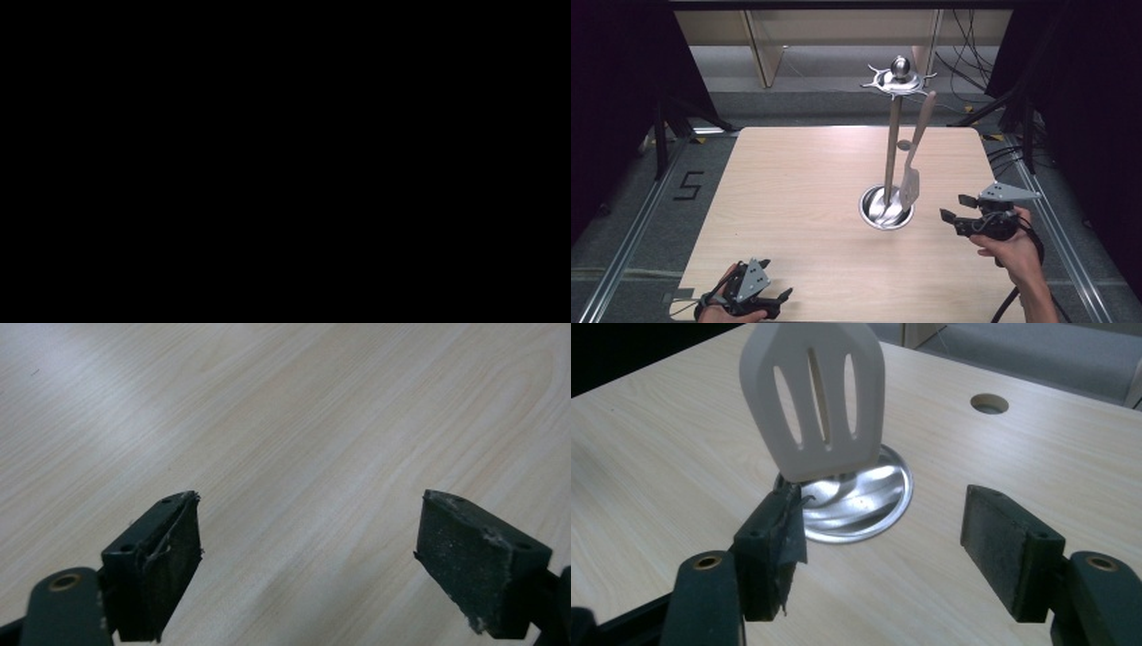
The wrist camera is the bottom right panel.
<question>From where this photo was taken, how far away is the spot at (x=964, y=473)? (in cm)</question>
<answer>31.5 centimeters</answer>
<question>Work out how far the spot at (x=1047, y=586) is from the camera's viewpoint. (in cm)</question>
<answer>6.9 centimeters</answer>
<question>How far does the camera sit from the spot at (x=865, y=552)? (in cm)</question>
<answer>26.1 centimeters</answer>
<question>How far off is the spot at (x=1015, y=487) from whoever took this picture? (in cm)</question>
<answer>29.9 centimeters</answer>
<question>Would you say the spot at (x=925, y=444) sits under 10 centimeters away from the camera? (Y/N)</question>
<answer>N</answer>
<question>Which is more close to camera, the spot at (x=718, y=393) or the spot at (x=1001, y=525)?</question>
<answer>the spot at (x=1001, y=525)</answer>
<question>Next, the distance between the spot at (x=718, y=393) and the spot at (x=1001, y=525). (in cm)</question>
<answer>47.1 centimeters</answer>
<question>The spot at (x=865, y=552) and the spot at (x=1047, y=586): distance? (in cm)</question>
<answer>19.9 centimeters</answer>
